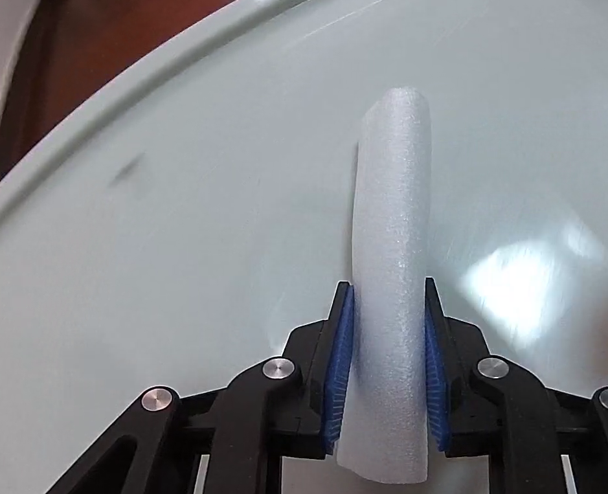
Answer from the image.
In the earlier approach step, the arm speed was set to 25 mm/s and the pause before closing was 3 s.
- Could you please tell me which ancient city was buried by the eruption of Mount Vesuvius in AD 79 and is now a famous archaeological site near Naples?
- The city was Pompeii.
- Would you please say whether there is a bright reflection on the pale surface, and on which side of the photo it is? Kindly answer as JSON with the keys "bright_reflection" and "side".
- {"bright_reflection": true, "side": "right"}
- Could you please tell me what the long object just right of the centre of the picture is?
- It is a white roll that looks like foam.
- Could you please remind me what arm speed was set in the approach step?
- The arm speed was set to 25 mm/s.
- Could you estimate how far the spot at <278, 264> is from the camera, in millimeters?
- 148 mm
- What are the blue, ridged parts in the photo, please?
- Pads on the gripper's jaws
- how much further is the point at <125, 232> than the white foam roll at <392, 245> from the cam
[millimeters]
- 65 mm
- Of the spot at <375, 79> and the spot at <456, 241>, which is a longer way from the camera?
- the spot at <375, 79>
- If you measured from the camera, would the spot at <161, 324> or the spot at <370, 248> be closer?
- the spot at <370, 248>
